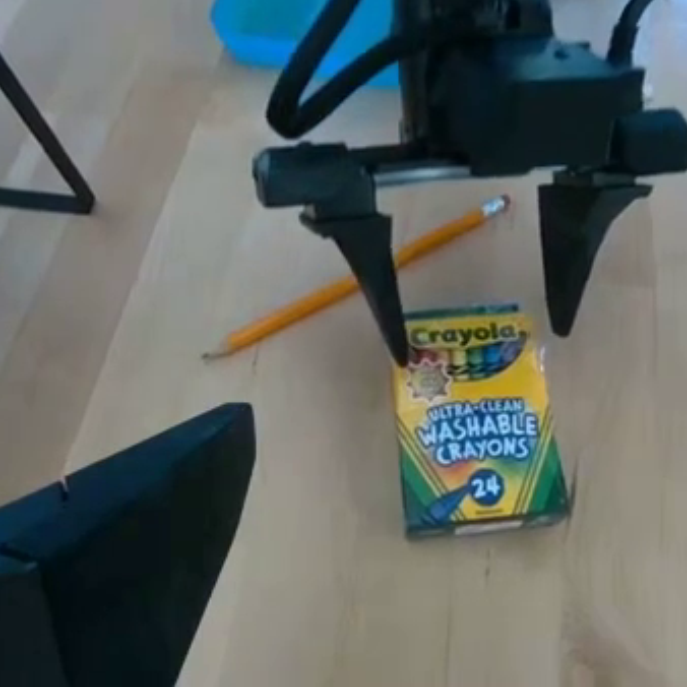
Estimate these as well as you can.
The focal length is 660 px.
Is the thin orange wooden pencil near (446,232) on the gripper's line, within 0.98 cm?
no
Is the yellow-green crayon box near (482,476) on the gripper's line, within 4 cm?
no
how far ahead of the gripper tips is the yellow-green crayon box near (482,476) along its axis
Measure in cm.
14.9 cm
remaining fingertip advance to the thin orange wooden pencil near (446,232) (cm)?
27.2 cm
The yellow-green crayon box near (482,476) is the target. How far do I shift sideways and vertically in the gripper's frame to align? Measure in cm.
0.9 cm to the right / 10.2 cm down
